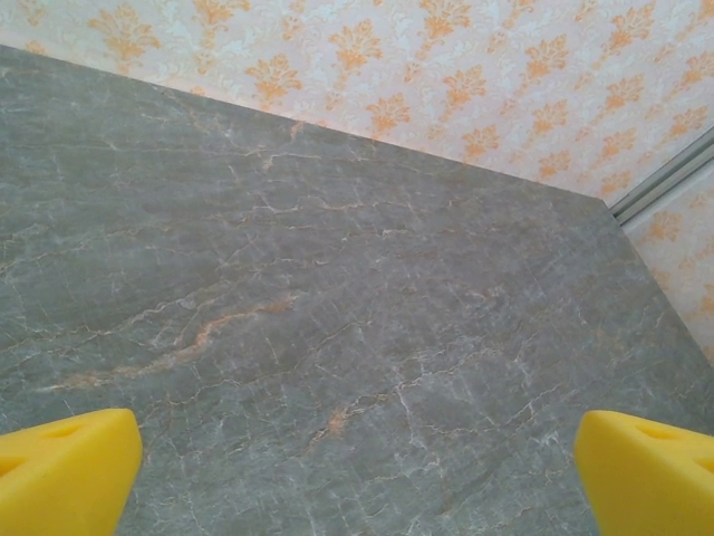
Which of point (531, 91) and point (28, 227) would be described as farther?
point (531, 91)

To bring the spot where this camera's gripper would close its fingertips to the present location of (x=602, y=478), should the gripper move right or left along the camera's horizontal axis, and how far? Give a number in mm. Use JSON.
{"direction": "right", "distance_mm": 48}

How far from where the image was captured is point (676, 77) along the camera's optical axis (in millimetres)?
557

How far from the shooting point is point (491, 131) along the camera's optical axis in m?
0.58

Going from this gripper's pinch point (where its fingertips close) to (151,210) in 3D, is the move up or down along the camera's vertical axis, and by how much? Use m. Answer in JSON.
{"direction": "up", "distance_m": 0.082}

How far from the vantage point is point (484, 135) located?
1.905 ft

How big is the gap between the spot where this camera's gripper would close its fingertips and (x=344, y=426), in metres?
0.23

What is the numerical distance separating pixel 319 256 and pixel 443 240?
161mm

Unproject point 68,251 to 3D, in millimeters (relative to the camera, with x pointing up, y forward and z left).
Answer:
(12, 303, 197)

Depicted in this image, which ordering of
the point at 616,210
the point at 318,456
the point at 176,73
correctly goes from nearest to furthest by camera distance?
1. the point at 318,456
2. the point at 176,73
3. the point at 616,210

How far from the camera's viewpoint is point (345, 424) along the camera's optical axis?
31.6cm

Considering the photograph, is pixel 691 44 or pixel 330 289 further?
pixel 691 44

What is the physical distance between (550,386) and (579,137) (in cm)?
37.4

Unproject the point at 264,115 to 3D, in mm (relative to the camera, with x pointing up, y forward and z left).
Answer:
(169, 482, 95)

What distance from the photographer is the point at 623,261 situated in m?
0.64

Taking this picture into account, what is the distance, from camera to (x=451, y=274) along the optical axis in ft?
1.52

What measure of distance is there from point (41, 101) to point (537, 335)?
20.22 inches

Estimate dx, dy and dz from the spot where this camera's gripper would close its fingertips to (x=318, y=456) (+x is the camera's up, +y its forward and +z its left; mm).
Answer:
(-92, 202, 24)

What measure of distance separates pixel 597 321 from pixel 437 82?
1.121ft

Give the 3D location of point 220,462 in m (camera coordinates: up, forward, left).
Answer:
(-0.119, 0.268, 0.080)

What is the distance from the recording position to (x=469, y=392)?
382 mm

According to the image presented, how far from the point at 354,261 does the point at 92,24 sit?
0.32 meters

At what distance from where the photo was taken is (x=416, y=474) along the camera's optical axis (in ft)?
1.04

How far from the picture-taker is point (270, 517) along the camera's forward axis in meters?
0.26

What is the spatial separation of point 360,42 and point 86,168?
0.947ft

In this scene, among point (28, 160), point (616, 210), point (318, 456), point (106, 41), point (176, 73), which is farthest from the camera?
point (616, 210)

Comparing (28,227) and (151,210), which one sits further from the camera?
(151,210)
